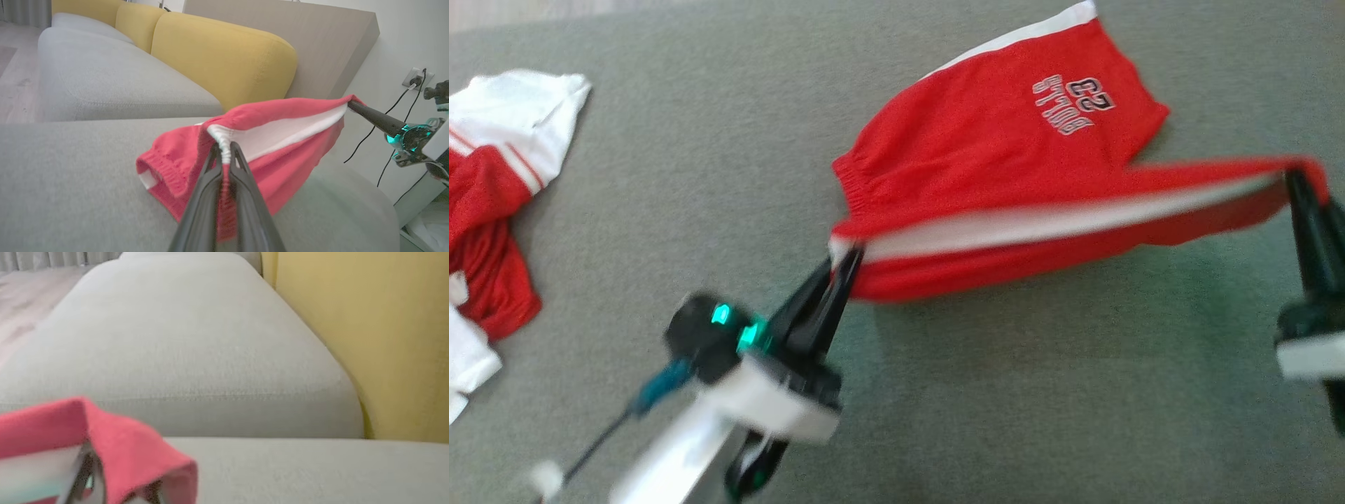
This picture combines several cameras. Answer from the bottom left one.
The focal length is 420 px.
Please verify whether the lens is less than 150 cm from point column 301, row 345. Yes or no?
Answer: yes
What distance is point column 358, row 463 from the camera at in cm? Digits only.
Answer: 39.1
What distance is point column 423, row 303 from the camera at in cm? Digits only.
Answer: 54.1
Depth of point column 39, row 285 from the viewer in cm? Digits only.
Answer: 288.7
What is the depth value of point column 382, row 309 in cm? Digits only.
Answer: 62.6
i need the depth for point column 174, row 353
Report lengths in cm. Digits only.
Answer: 65.1
